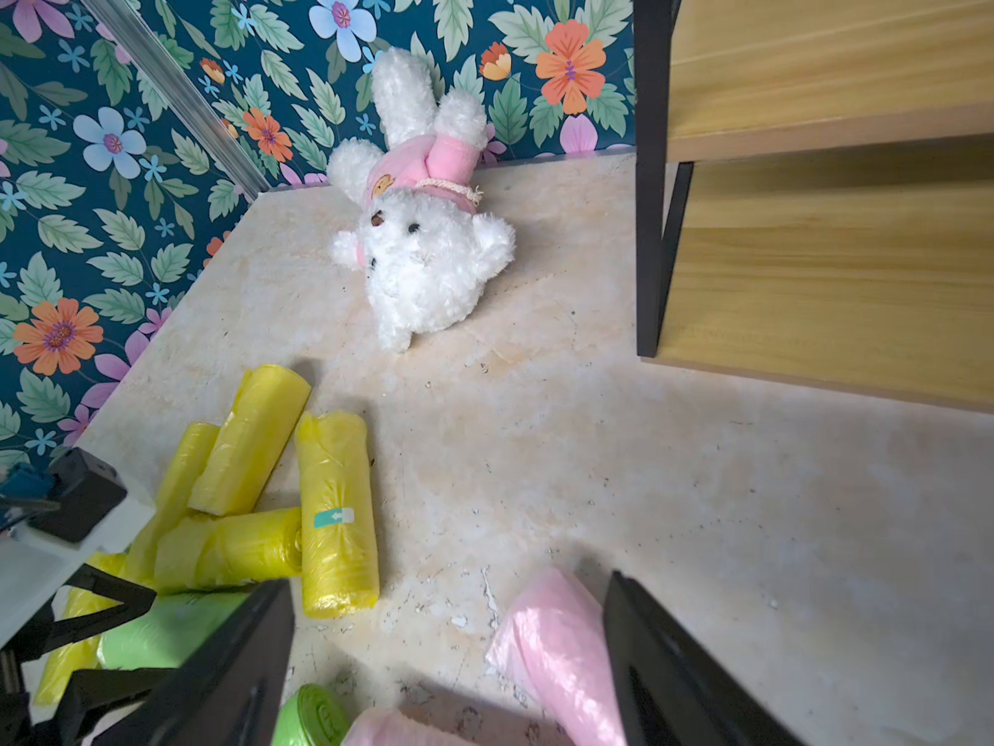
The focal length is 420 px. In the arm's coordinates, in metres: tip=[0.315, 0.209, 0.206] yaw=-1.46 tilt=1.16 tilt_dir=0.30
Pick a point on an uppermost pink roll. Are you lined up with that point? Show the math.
Uppermost pink roll: pixel (557, 646)
Where the gripper would land if lowered vertically: (567, 660)
Gap right in the picture: about -0.003 m
Gap up in the picture: about 0.006 m
Picture right, in the arm's axes = (cos(yaw), sin(yaw)) = (cos(-1.46), sin(-1.46)) = (0.111, -0.994)
Picture up, in the arm's axes = (-sin(yaw), cos(yaw)) = (0.994, 0.111)
Move = gap right * picture right + gap up * picture up = -0.003 * (0.111, -0.994) + 0.006 * (0.994, 0.111) = (0.006, 0.004) m
Target = tip + move = (0.315, 0.209) + (0.006, 0.004) = (0.321, 0.213) m
Length of the move = sqrt(0.006^2 + 0.004^2) = 0.007 m
Lined up (within 0.02 m)? 0.007 < 0.02, so yes
